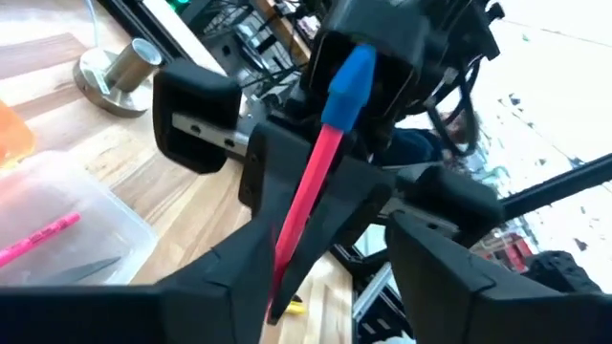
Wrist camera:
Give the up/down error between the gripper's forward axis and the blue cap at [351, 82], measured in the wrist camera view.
0.05 m up.
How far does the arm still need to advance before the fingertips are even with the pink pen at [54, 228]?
0.14 m.
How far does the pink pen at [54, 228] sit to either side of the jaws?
0.23 m to the left.
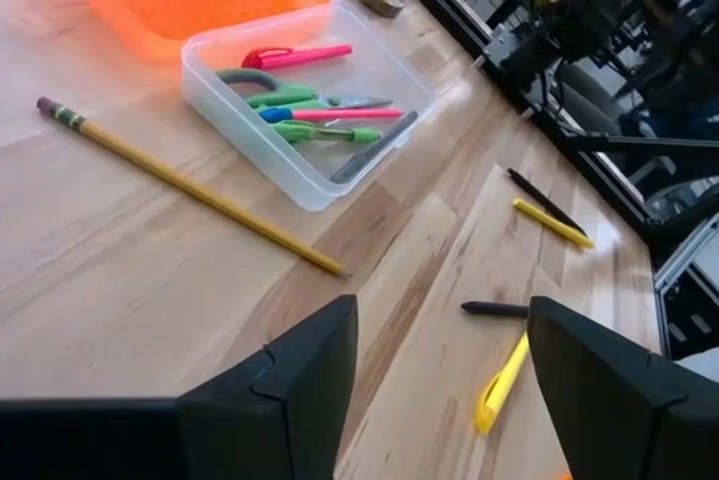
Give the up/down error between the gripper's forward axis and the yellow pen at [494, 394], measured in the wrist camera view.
0.15 m down.
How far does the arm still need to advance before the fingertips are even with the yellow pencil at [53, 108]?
0.13 m.
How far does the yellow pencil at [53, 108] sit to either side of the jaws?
0.19 m to the left.
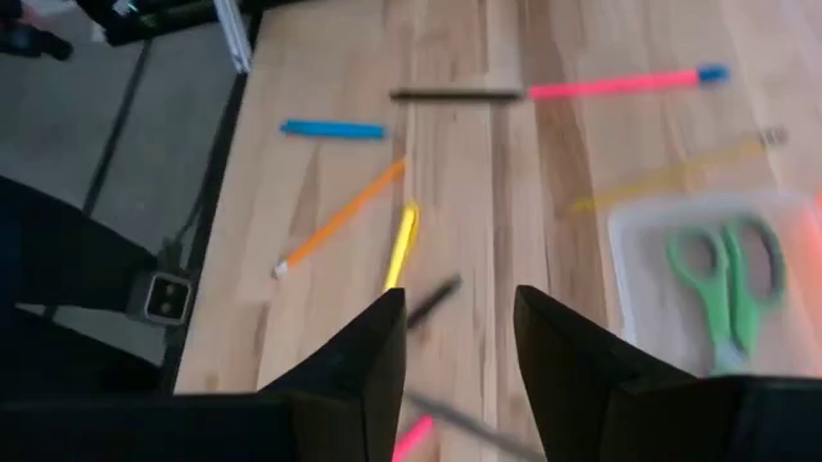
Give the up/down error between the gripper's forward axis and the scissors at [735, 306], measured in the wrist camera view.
0.09 m down.
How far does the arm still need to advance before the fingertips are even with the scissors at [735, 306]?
0.16 m.
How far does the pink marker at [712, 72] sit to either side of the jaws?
0.25 m to the right.
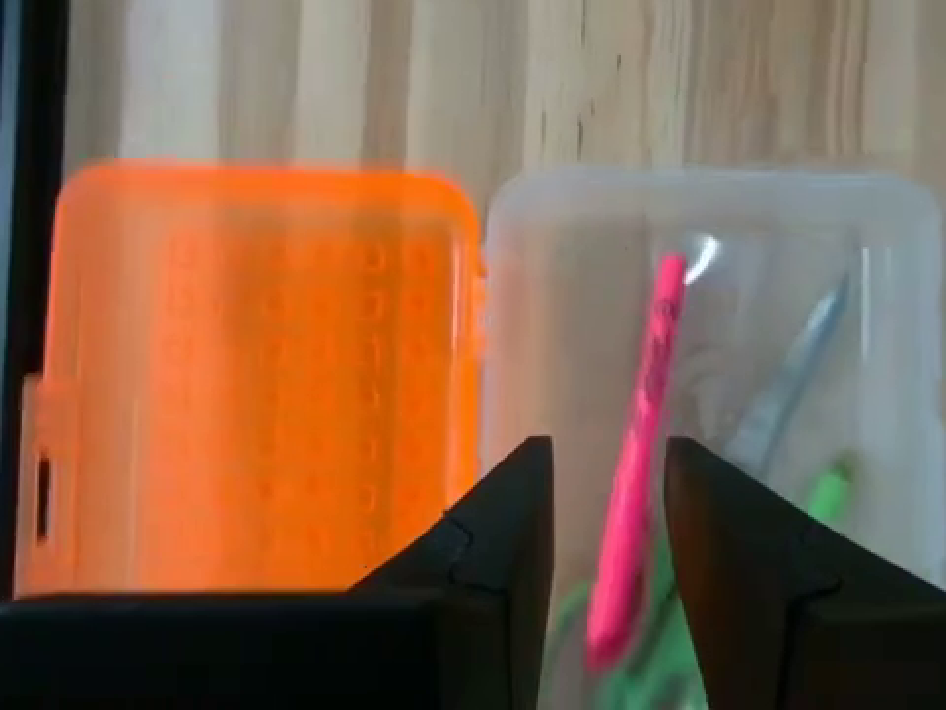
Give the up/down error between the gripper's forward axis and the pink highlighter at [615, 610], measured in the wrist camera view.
0.09 m down.
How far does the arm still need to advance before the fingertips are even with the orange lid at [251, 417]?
0.11 m.
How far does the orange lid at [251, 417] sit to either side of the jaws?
0.12 m to the left.
